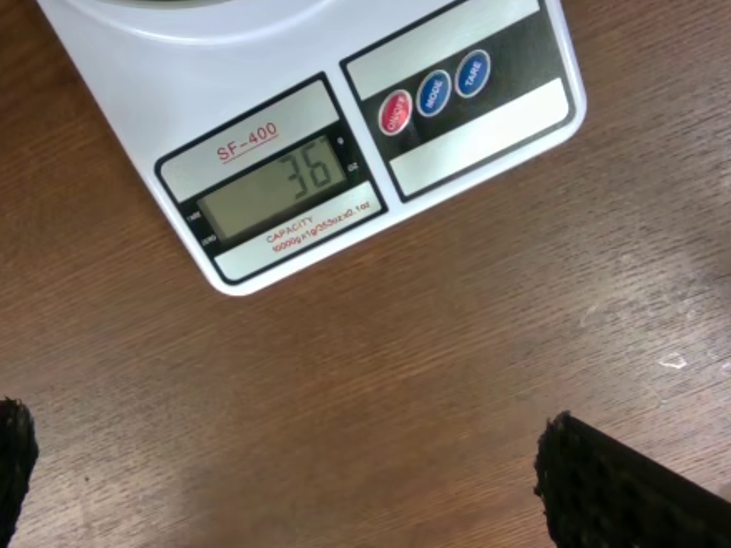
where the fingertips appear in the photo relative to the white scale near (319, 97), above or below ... below
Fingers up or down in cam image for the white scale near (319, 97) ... up
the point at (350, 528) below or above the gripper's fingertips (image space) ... below
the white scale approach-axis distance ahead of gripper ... 118 millimetres
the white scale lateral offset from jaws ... 8 millimetres right
